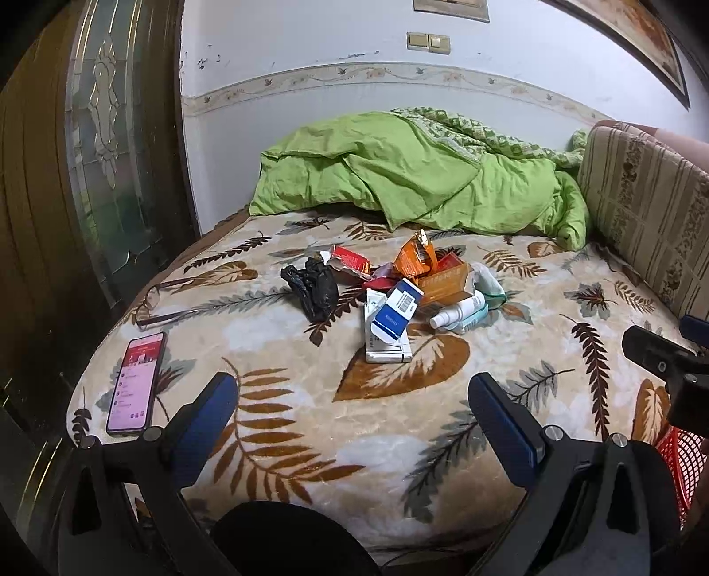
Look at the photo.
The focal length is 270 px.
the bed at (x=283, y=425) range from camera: 0.231 m
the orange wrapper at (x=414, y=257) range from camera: 0.378 m
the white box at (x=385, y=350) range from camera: 0.296 m
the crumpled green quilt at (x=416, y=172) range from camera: 0.661 m
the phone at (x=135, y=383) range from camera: 0.247 m
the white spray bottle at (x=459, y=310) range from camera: 0.335 m
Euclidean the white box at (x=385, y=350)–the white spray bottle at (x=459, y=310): 0.116 m
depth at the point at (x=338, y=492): 0.181 m
